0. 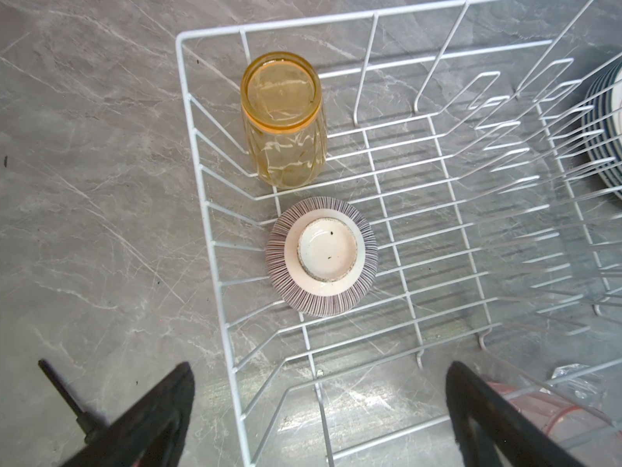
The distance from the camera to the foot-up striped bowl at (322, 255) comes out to 21 cm.
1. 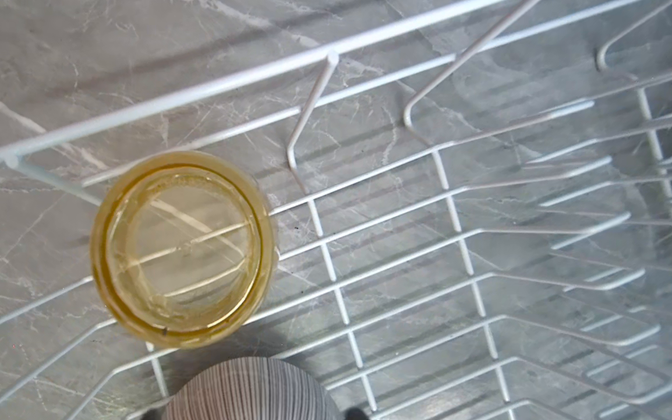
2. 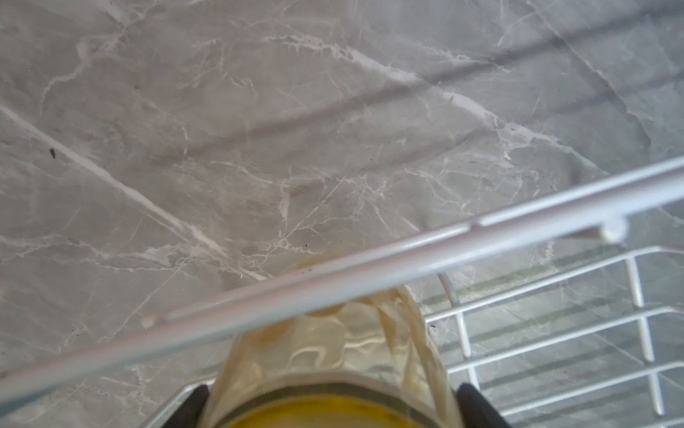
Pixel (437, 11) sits 16 cm from the camera.
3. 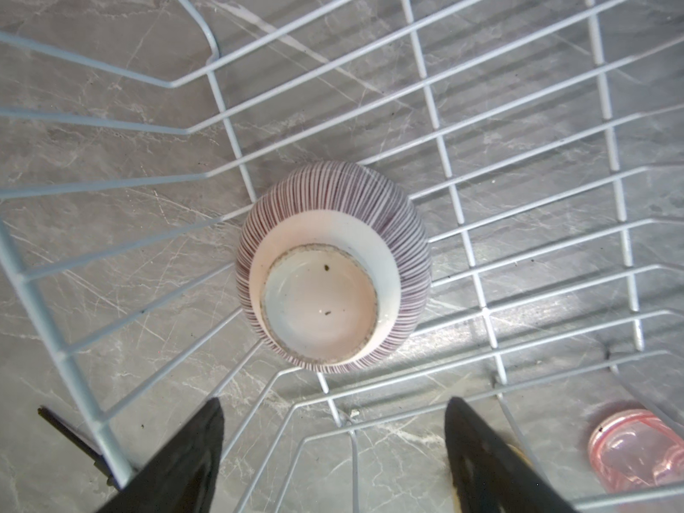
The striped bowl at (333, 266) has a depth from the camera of 12 cm.
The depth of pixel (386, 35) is 17 cm.
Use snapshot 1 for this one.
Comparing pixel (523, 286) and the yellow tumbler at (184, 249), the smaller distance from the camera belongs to the yellow tumbler at (184, 249).
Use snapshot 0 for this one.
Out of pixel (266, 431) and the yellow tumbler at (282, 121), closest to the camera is the yellow tumbler at (282, 121).
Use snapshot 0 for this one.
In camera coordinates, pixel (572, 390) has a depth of 28 cm.
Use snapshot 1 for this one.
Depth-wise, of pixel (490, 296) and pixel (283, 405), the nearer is pixel (283, 405).
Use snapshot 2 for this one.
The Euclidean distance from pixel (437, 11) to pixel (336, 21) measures 5 cm.
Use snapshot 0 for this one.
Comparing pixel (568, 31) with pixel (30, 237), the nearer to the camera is pixel (30, 237).
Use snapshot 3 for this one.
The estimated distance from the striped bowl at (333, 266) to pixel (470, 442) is 7 cm.
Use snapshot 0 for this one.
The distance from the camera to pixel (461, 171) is 32 cm.
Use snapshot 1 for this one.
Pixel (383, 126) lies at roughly 27 cm from the camera.
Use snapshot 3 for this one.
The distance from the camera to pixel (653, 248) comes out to 18 cm.
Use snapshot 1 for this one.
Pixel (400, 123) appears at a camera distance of 27 cm.
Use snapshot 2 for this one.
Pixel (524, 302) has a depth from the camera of 17 cm.
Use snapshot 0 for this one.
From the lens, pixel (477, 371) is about 28 cm away.
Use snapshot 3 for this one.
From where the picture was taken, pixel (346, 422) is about 23 cm away.
